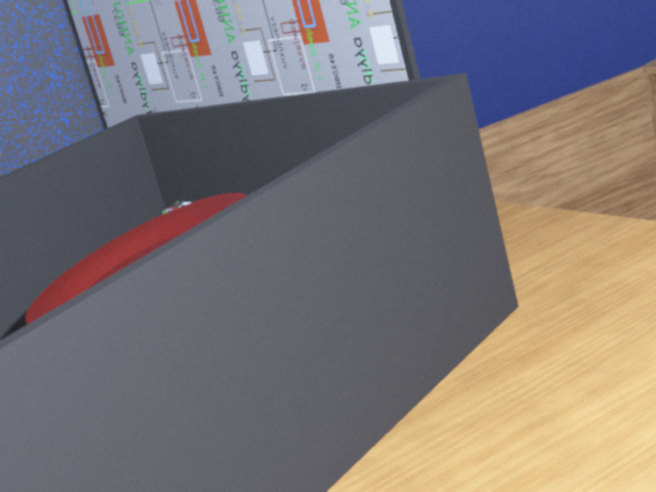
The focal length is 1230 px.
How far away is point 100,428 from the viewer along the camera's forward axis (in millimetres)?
713

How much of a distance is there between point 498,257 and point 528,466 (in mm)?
284

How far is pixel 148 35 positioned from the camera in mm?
1460

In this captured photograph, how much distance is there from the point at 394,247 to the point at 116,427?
12.29 inches

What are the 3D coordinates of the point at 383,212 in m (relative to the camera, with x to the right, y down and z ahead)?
(0.042, -0.026, 0.948)

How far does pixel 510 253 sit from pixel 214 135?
1.059 feet

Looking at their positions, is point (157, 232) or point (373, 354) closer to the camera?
point (373, 354)

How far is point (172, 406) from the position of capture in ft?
2.494

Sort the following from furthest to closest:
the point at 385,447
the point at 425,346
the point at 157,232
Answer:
the point at 157,232 → the point at 425,346 → the point at 385,447

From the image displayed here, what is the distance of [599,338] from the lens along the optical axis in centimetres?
100.8

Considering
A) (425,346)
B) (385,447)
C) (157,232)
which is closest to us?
(385,447)

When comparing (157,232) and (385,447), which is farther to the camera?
(157,232)

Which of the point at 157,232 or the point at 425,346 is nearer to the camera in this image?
the point at 425,346

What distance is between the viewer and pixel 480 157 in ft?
3.506

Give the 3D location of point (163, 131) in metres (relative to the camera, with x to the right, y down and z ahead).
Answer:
(-0.168, -0.117, 1.265)

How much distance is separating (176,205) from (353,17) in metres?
0.261

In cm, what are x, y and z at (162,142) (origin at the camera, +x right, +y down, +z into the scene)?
(-17.0, -10.7, 127.2)

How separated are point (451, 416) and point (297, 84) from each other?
0.491 m

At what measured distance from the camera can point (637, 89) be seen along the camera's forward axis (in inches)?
97.75

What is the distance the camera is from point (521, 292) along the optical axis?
114.7 cm

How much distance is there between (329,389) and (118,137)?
47.7cm

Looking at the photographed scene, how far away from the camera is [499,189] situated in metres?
2.371

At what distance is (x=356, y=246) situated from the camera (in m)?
0.919
